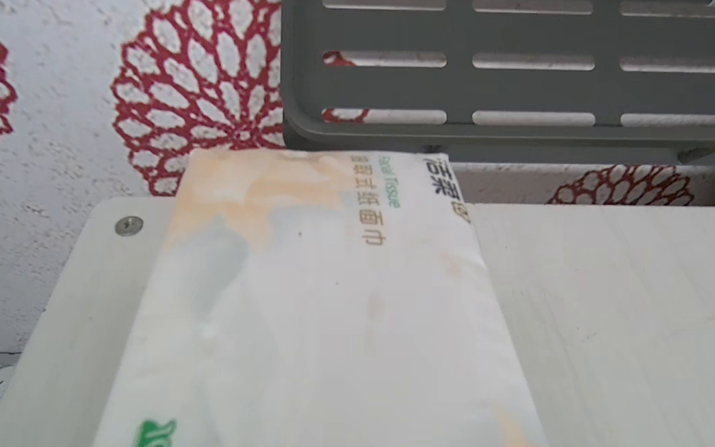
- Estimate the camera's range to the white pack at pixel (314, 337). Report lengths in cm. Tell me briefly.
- Around 9.1 centimeters.
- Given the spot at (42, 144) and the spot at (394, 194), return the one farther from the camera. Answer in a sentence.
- The spot at (42, 144) is the more distant one.
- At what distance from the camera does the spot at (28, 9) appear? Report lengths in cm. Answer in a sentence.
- I'd estimate 32.0 centimeters.
